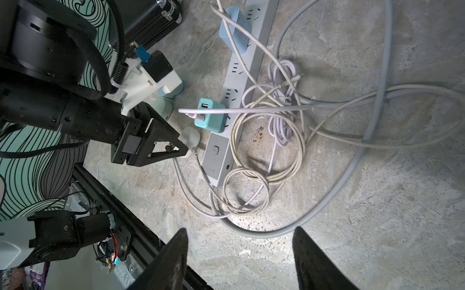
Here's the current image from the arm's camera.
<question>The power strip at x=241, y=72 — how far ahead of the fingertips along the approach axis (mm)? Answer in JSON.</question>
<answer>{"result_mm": 222}</answer>
